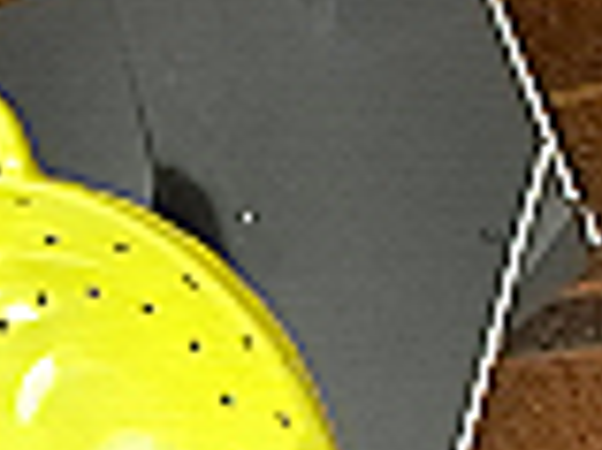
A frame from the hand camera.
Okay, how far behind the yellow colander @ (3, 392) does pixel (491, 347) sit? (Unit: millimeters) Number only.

237

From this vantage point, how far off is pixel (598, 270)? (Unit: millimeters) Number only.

654

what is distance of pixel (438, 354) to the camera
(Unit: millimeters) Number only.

389

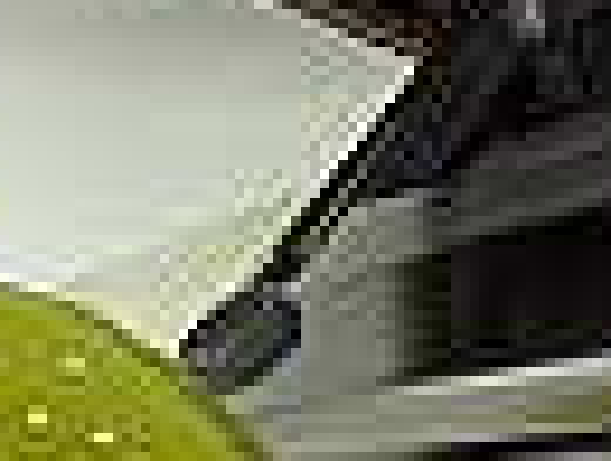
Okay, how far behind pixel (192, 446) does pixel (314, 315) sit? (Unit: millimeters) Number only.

193

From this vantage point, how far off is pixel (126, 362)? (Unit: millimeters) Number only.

141

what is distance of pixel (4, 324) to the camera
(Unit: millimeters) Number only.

148

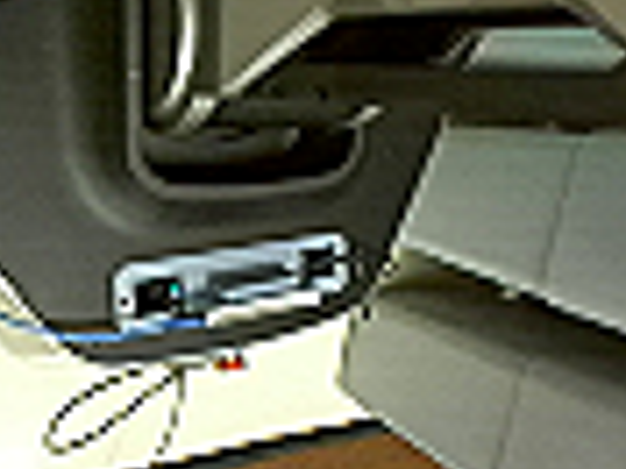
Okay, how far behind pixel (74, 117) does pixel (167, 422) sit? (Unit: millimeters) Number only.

516

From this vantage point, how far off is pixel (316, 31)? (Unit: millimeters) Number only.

364

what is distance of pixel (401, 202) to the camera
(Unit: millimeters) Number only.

659

